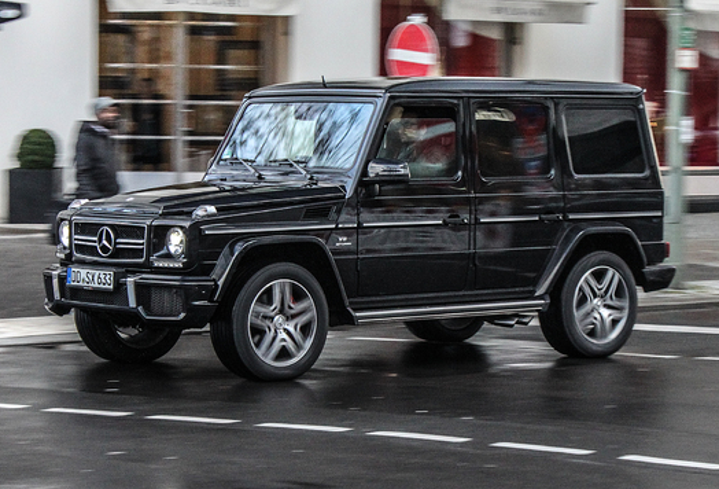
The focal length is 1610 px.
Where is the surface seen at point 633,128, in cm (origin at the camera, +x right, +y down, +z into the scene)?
(198, -84, 1162)

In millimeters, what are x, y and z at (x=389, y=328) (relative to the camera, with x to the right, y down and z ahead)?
(241, 689, 13146)

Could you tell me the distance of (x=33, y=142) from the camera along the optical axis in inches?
773

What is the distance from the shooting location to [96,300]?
9.85m

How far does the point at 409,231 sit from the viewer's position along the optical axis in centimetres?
1029

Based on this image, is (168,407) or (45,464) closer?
(45,464)

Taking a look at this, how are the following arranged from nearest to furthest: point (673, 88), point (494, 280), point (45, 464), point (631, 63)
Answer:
point (45, 464) < point (494, 280) < point (673, 88) < point (631, 63)

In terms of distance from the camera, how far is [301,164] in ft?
34.1

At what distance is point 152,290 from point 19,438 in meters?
1.83

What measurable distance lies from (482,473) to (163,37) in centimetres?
1512

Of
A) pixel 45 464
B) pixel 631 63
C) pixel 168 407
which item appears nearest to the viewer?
pixel 45 464

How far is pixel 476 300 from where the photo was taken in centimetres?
1068

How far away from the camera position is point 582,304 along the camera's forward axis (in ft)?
36.8

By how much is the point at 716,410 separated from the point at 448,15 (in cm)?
1294

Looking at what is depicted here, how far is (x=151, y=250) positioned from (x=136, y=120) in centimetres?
1191

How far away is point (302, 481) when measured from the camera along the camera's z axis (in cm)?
687

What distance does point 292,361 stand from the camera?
980 centimetres

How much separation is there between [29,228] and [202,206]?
10376mm

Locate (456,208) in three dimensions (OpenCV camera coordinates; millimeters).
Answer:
(632, -238, 10514)

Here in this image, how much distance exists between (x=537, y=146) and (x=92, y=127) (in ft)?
15.2

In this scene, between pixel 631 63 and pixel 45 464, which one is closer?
pixel 45 464

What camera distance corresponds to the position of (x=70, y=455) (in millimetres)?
7452

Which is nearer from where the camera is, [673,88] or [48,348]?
[48,348]
